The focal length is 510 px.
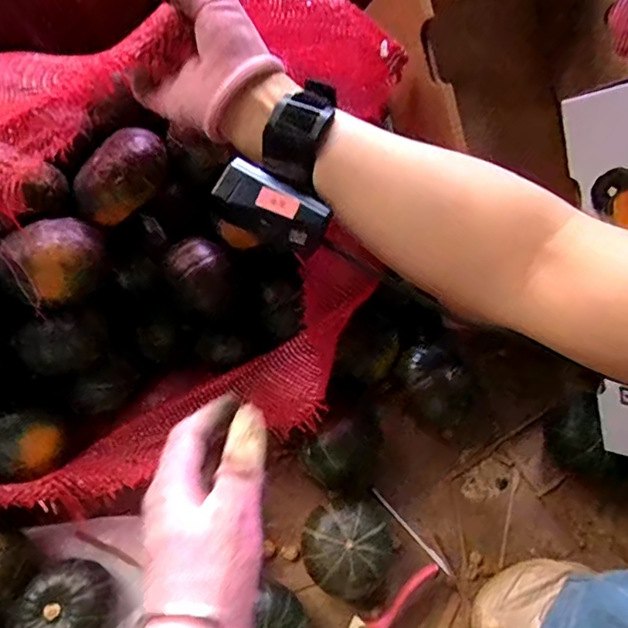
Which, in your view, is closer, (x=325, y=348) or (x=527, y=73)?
(x=325, y=348)

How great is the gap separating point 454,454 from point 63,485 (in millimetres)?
427

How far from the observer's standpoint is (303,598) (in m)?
0.554

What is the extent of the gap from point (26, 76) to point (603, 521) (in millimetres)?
768

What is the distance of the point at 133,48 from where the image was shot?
337mm

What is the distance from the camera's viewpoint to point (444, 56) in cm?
62.4

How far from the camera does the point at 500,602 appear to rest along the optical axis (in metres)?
0.526

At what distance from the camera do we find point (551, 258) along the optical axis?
263mm

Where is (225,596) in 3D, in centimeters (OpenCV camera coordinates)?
(-4.0, 12.7, 22.7)

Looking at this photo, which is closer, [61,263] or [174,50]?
[174,50]

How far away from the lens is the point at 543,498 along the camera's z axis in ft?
1.949

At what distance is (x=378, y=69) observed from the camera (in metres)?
0.427

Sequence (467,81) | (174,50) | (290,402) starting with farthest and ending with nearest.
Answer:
(467,81) → (290,402) → (174,50)

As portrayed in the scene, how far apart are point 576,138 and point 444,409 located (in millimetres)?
315

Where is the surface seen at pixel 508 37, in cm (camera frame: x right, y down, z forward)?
(20.3, -28.9, 54.7)

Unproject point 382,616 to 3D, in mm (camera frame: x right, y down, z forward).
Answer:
(72, 319, 537)

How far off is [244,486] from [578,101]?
399mm

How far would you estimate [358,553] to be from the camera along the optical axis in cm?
50.9

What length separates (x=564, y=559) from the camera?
57.1cm

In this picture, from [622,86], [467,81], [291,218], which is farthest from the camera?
[467,81]

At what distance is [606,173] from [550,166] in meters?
0.253

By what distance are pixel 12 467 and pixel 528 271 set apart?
52.0 centimetres
